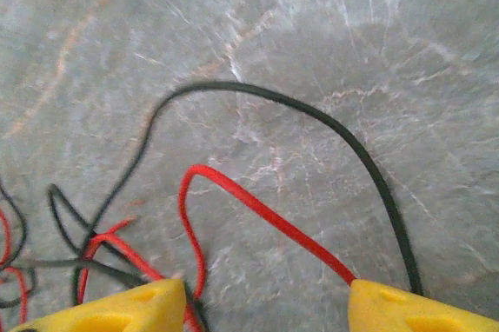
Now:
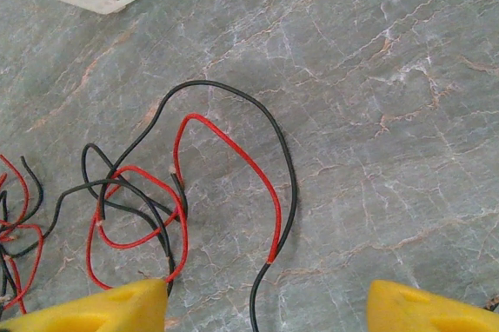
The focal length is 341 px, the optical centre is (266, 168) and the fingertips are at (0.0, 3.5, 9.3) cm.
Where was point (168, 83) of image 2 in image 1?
[171, 73]
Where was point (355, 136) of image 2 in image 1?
out of view
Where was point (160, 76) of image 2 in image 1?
[159, 60]
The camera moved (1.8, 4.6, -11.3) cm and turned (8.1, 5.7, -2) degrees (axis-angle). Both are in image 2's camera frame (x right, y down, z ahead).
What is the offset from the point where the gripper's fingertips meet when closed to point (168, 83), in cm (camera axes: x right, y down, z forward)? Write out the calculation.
Match in image 1: (171, 73)
Lens distortion: small
Without the rotation = (171, 73) rotated by (-8.1, -5.7, 2) degrees = (139, 117)
Disparity in y = 117 - 83 = 34 px
Pixels from centre = 117 - 168 = -51 px
Depth = (focal length × move down - pixels from centre × move ahead) / disparity = (341 × 4.6 - (-51) × (-11.3)) / 34 = (1568.6 - 576.3) / 34 = 992.3 / 34 = 29.2 cm
Right of the camera = (x - centre x) × depth / focal length = (168 - 266) × 29.2 / 341 = -8.4 cm
Down from the camera = (y - centre y) × depth / focal length = (83 - 168) × 29.2 / 341 = -7.3 cm
Offset = (right, down, depth) - fingertips = (-8.4, -7.3, 29.2) - (0.0, 3.5, 9.3) = (-8.4, -10.8, 19.9) cm
If I closed now, would that point be between the fingertips? no
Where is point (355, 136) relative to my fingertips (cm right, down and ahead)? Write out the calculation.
Match in image 1: out of view, so can't triangulate
Depth ≈ 20.7 cm
Right of the camera = (x - centre x) × depth / focal length = (355 - 266) × 20.7 / 341 = 5.4 cm
Down from the camera = (y - centre y) × depth / focal length = (136 - 168) × 20.7 / 341 = -1.9 cm
Offset = (right, down, depth) - fingertips = (5.4, -1.9, 20.7) - (0.0, 3.5, 9.3) = (5.4, -5.4, 11.4) cm
If I closed now, would that point be between the fingertips? no
